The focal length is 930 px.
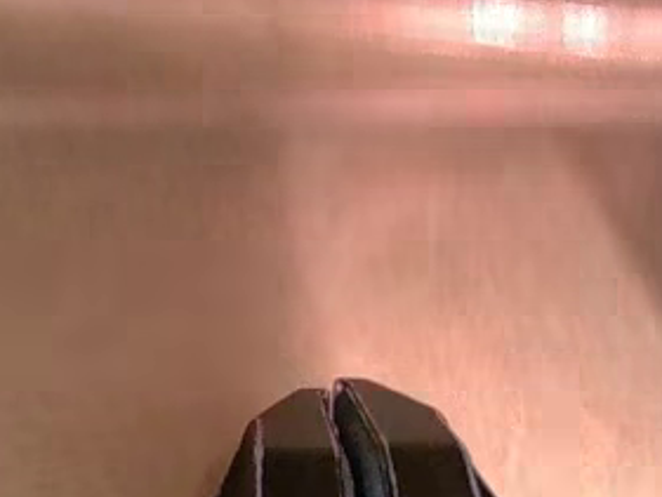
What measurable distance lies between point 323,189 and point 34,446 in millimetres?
58

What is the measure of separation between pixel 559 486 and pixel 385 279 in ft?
0.121

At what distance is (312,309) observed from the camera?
0.399 feet

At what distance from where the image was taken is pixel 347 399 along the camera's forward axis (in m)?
0.083

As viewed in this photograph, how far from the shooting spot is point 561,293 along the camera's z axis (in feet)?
0.421

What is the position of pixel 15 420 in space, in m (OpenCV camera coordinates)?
(-0.036, 0.019, 0.103)

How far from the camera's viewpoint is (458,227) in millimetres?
136

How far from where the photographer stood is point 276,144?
143 millimetres

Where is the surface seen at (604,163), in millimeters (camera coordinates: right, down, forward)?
(41, -13, 148)

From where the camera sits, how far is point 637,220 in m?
0.140

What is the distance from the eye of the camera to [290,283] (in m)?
0.125

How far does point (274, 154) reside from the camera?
142 millimetres

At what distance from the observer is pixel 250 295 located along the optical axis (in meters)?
0.122

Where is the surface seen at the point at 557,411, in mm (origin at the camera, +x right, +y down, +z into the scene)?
(27, 20, 114)
